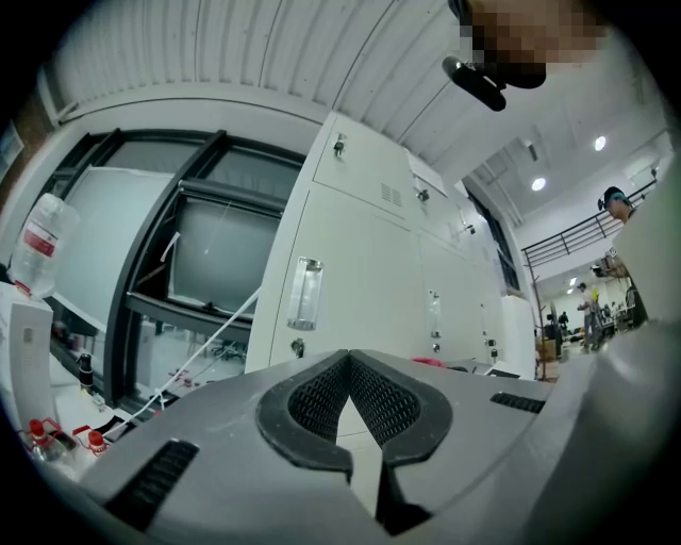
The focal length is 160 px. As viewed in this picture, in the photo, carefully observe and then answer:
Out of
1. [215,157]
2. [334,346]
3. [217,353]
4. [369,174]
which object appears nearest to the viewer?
[334,346]

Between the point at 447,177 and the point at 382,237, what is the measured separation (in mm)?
1737

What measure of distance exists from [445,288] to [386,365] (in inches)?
15.00

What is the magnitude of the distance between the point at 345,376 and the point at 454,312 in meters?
0.402

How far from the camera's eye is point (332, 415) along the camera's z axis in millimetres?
80

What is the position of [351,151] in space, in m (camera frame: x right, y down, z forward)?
(0.020, -0.347, 0.409)

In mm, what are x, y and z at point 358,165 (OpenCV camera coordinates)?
(36, -287, 394)

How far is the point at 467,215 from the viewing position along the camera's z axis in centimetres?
64.6

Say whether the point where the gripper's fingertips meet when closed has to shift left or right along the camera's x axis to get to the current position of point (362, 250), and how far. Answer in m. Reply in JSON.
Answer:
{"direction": "right", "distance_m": 0.025}

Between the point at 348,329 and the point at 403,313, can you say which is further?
the point at 403,313

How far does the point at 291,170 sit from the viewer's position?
1403 mm

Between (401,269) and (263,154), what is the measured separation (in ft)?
5.764

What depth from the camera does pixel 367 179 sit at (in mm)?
389

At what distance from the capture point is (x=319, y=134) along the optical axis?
15.02 inches

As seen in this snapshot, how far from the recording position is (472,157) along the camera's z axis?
1.121 m

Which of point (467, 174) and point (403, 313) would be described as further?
point (467, 174)

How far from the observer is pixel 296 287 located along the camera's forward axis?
23.0cm

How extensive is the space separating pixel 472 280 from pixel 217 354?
62.52 inches

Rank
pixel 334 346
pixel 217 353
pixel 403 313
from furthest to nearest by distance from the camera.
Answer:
pixel 217 353 > pixel 403 313 > pixel 334 346

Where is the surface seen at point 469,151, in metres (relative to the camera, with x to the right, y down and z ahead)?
(1.197, -1.142, 1.103)

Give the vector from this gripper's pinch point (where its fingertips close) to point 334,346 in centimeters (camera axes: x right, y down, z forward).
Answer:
(-2.3, 6.0, 11.7)

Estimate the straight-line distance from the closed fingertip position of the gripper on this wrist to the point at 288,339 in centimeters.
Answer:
13.3

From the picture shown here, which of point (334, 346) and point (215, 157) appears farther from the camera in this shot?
point (215, 157)

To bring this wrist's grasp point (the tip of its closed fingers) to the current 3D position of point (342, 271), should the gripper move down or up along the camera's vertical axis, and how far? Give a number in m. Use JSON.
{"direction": "up", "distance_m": 0.051}

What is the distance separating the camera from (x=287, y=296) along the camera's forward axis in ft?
0.728

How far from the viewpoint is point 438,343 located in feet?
1.035

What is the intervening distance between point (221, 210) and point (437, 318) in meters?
1.410
